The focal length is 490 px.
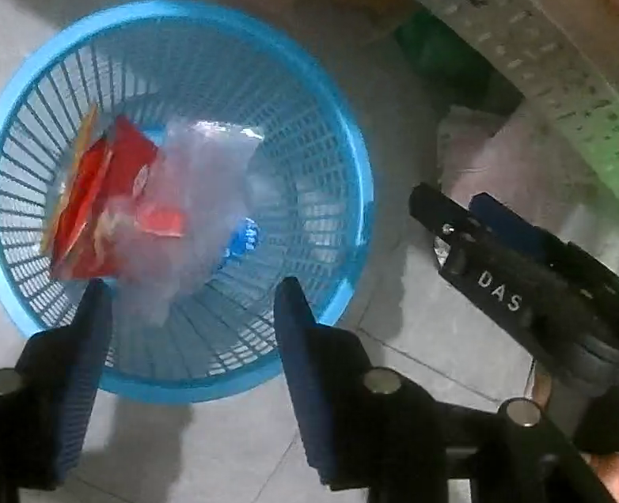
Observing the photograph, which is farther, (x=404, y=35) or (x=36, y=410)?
(x=404, y=35)

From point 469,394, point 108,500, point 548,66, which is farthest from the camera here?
point 469,394

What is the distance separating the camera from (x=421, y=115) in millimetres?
597

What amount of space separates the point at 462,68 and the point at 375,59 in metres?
0.114

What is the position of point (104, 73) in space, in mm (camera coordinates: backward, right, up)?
(-306, -143, 126)

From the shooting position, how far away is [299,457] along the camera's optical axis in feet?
1.771

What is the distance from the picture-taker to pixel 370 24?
0.565m

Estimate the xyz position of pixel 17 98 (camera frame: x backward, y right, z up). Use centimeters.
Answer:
(-22.8, -16.3, 8.4)

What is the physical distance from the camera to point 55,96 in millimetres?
298

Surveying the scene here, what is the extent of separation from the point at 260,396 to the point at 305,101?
32.8 cm

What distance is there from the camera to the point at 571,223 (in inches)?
17.67

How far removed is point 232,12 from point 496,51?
0.166 m

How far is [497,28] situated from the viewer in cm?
22.0

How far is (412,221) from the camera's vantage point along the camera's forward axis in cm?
59.0

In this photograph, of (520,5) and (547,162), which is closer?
(520,5)

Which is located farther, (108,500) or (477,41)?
(108,500)

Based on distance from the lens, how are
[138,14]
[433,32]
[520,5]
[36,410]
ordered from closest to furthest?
[36,410]
[520,5]
[138,14]
[433,32]

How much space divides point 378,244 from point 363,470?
50.0 centimetres

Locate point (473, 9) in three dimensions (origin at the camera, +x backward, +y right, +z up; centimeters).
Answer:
(-21.6, 8.9, 11.6)

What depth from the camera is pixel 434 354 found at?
1.996 feet

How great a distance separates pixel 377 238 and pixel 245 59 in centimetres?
30.7

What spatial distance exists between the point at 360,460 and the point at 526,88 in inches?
9.57

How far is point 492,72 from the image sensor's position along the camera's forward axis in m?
0.563
